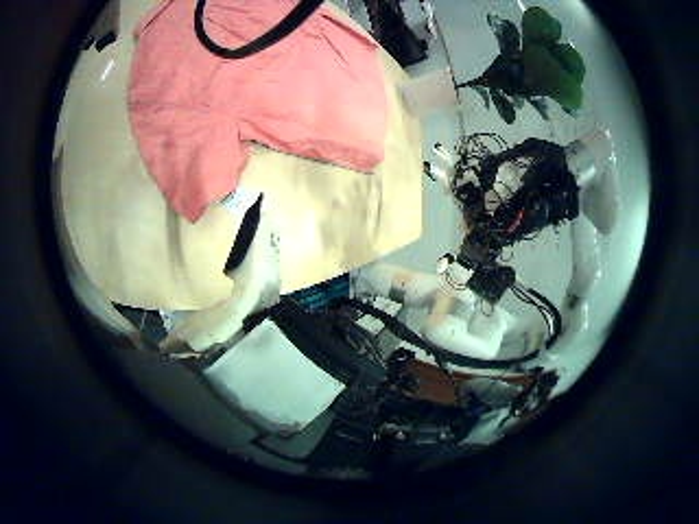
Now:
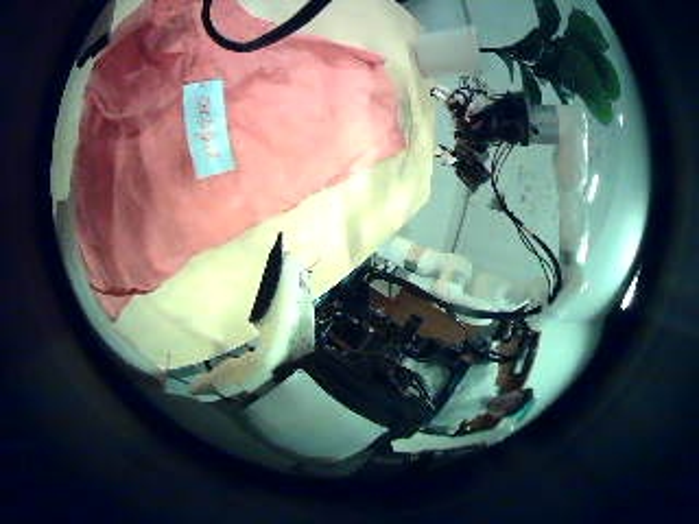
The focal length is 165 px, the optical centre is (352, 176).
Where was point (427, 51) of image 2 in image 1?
[411, 93]
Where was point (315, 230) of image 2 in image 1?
[283, 195]
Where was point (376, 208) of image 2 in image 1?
[357, 212]
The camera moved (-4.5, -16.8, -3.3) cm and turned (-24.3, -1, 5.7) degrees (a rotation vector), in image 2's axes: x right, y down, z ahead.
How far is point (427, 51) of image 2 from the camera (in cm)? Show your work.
Same point in image 1: (411, 93)
Lens distortion: too large to triangulate
Depth by eye ≈ 42.8 cm
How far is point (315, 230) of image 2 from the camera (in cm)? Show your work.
Same point in image 1: (283, 195)
Lens distortion: small
Corrected for the turn = (283, 195) rotated by (24.3, 1, -5.7) degrees = (283, 131)
Shift in y = 131 - 230 = -99 px
Pixels from centre = 131 - 176 = -45 px
Depth = (focal length * move down - pixels from centre * move ahead) / shift = (165 * (-16.8) - (-45) * (-3.3)) / (-99) = (-2772 - 148.5) / (-99) = -2920.5 / (-99) = 29.5 cm
